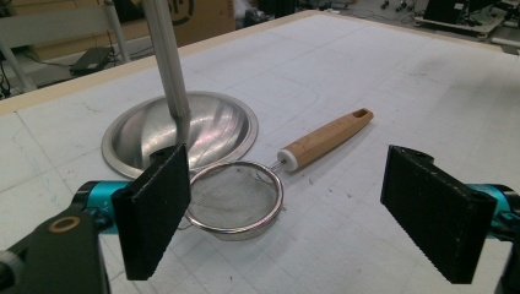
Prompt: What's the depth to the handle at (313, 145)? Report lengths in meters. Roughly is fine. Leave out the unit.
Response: 0.22

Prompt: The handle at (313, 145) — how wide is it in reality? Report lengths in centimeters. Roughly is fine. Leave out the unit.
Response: 2

